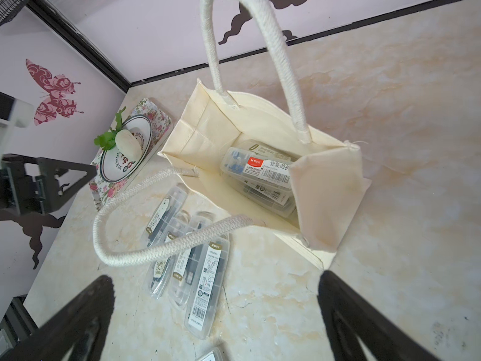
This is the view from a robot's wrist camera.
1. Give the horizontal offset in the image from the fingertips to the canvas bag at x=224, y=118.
Right: 11 millimetres.
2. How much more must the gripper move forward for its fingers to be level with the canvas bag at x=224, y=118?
270 millimetres.
